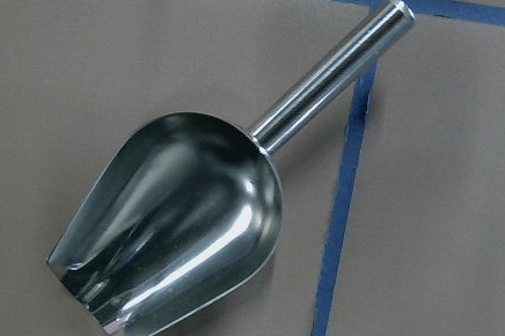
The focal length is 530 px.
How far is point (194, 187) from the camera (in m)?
0.27
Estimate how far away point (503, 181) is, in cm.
29.0
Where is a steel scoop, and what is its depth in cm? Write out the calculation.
Pixel: (172, 220)
Endpoints: (78, 301), (413, 22)
Size in pixels = √((413 − 78)² + (301 − 22)²) = 436 px
Actual size ≈ 21.8 cm
Depth = focal length × actual size ÷ size in pixels = 530 × 21.8 ÷ 436 = 26.5 cm
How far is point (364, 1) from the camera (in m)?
0.29
